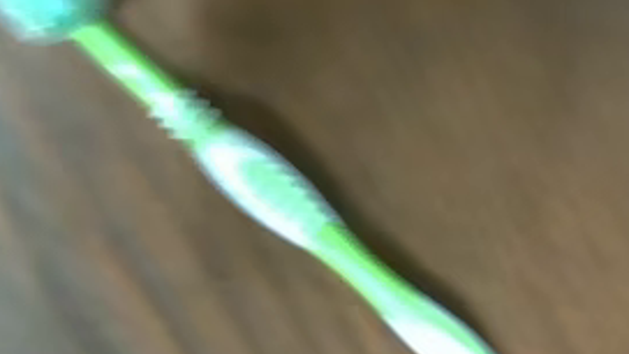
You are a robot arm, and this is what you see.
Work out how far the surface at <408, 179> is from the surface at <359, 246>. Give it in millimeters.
about 23 mm

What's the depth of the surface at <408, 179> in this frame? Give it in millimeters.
about 207 mm

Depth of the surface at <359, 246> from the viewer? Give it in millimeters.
about 205 mm

